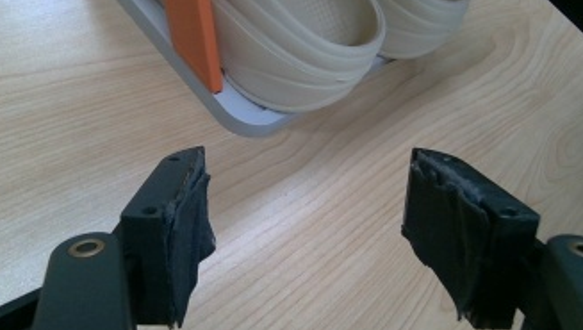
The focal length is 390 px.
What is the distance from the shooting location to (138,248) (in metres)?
0.07

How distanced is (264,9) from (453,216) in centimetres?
14.0

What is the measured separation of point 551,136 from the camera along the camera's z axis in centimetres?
35.5

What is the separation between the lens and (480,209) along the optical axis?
7.7 cm

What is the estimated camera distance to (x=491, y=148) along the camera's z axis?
0.31 metres

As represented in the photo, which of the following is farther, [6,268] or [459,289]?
[6,268]

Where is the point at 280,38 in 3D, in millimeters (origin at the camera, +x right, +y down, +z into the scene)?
(-5, -61, 187)

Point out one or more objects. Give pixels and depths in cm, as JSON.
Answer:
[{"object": "orange post", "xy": [189, 18], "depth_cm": 19.1}, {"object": "beige slipper", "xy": [293, 18], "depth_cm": 18.4}]

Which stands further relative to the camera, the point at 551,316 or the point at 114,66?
the point at 114,66

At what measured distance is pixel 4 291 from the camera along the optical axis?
13.7cm

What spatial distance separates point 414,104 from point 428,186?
0.708 ft

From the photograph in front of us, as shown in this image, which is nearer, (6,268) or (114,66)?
(6,268)

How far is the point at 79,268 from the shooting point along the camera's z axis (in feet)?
0.20

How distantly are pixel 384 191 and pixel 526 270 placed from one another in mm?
167

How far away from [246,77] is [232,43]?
0.74 inches

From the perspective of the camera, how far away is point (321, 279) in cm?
19.4

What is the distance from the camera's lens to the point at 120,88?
20.0 centimetres

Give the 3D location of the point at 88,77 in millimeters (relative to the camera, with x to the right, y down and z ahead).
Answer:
(-106, -46, 196)
